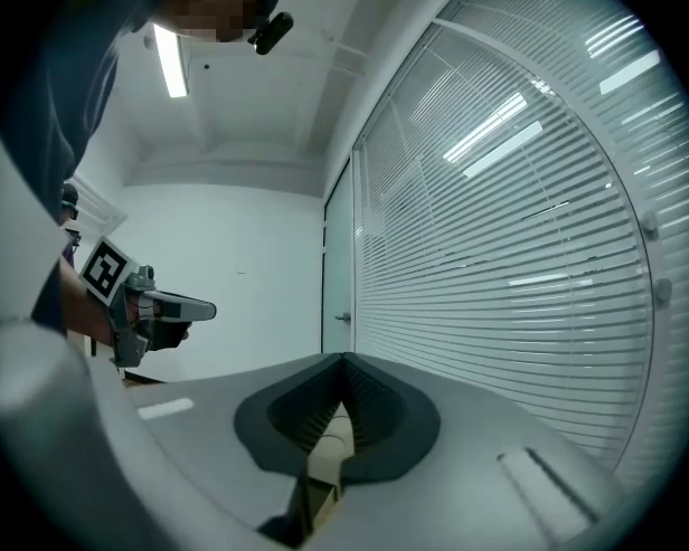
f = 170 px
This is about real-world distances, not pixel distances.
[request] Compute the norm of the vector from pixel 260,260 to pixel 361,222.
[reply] about 51.0 inches
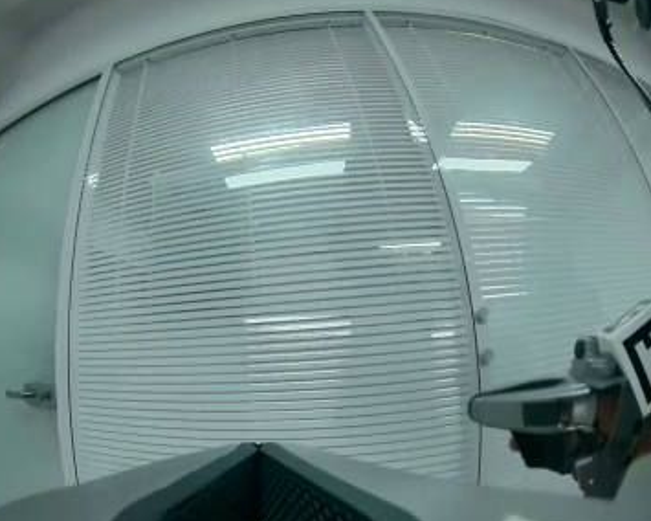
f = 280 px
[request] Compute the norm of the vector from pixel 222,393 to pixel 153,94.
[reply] about 41.9 inches
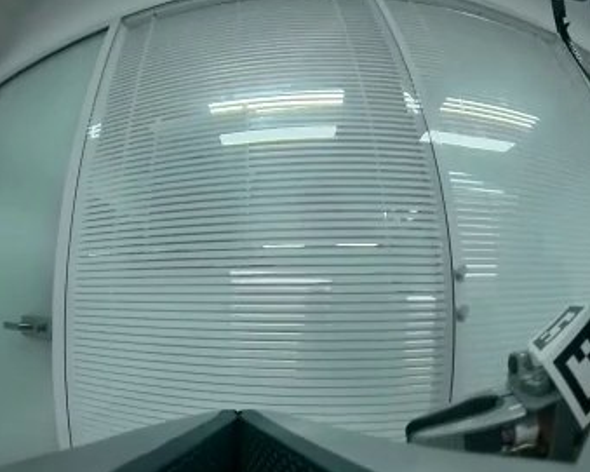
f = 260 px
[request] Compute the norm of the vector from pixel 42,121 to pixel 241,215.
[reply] about 39.1 inches
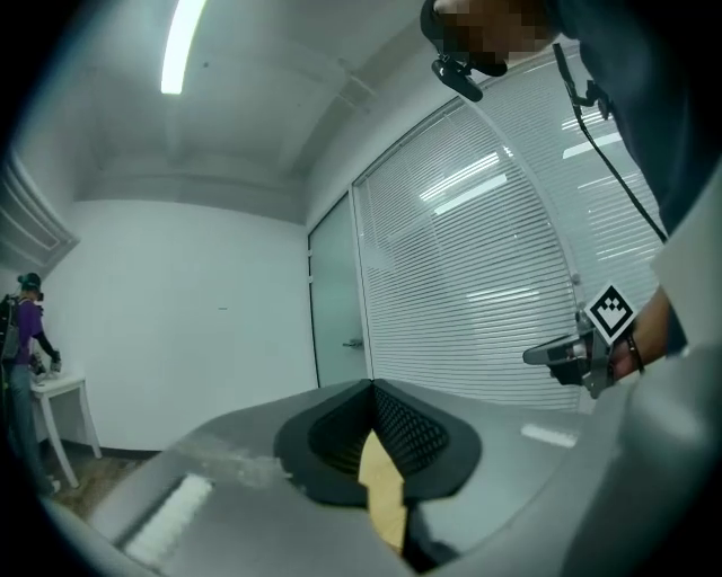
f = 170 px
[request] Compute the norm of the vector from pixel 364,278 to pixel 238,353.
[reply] about 54.5 inches
